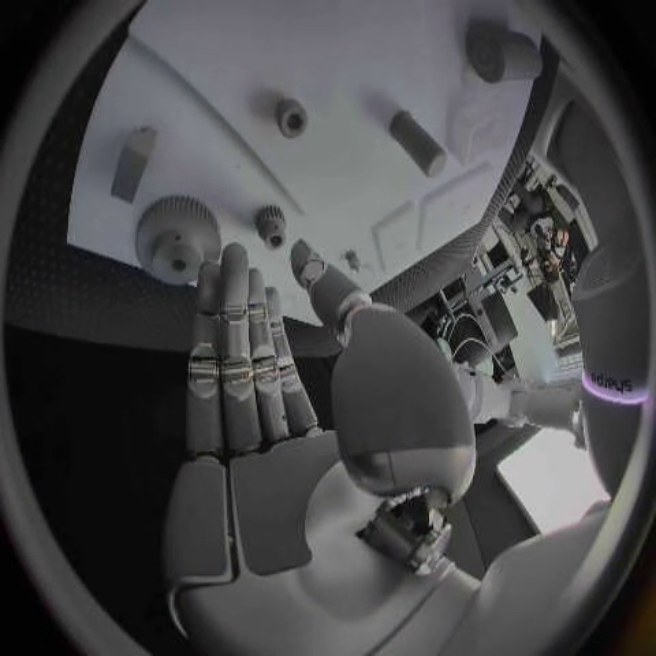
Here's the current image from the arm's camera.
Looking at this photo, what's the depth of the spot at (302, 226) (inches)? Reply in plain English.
Maybe 5.9in.
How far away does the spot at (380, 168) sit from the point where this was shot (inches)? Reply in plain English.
It's 4.5in away.
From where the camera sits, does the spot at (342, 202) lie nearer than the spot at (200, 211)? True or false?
false
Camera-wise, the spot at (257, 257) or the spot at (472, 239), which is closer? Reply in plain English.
The nearer one is the spot at (257, 257).
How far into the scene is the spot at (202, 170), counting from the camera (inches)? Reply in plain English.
Approximately 3.0in.
